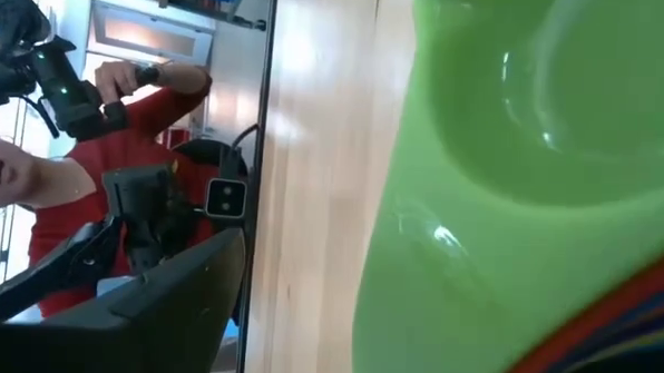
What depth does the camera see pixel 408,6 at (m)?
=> Depth: 0.19 metres.
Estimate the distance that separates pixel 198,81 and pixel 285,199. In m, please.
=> Best guess: 0.66 metres.
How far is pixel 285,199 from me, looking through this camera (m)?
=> Pixel 285,199 sits about 0.33 metres away.
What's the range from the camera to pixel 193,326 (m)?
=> Maybe 0.08 metres.
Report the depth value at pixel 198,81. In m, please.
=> Pixel 198,81 sits about 0.87 metres away.
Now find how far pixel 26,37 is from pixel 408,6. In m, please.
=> That's roughly 0.66 metres.
